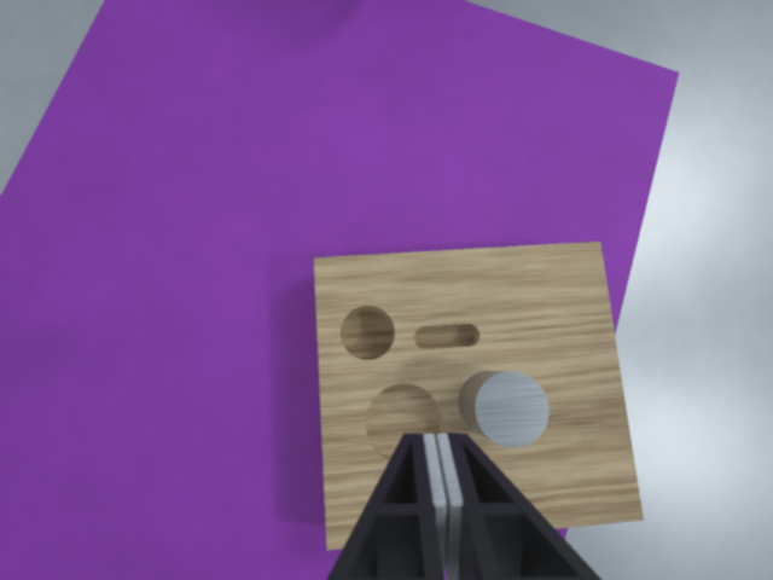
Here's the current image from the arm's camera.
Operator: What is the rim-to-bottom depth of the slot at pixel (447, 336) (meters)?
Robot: 0.012 m
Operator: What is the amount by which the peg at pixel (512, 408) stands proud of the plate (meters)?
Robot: 0.036 m
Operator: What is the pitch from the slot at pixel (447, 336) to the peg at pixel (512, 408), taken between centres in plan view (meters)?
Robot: 0.040 m
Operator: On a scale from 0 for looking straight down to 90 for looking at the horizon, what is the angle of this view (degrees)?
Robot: 10°
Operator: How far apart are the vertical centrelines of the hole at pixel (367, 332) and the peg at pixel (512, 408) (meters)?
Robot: 0.072 m
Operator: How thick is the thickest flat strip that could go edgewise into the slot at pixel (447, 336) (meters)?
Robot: 0.012 m
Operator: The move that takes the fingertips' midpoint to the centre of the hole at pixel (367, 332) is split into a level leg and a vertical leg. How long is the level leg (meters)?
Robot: 0.043 m
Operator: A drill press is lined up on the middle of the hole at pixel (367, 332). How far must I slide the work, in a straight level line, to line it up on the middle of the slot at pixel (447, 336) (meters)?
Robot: 0.041 m
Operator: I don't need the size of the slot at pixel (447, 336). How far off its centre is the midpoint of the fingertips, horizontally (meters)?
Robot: 0.047 m
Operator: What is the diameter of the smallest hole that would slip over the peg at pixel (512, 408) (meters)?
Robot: 0.032 m
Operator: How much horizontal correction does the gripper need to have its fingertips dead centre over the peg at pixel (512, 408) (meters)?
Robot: 0.048 m
